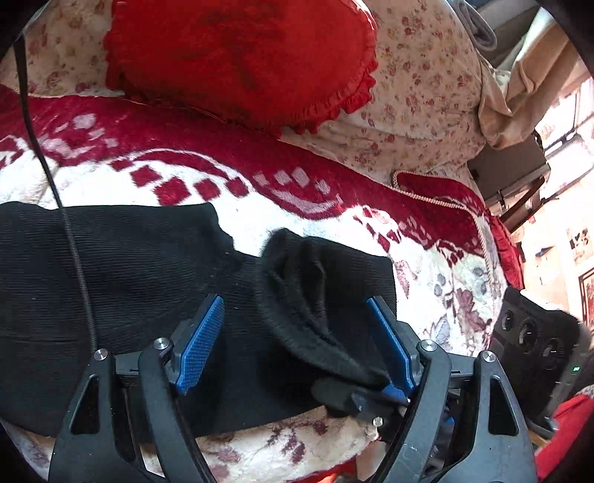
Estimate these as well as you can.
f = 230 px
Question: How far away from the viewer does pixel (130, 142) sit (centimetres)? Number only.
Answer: 16.0

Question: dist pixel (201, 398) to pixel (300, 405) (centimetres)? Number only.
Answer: 6.7

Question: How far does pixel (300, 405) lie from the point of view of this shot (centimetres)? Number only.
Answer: 12.8

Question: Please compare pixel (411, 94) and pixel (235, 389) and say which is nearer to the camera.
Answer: pixel (235, 389)

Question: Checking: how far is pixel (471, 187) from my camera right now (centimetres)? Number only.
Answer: 67.9

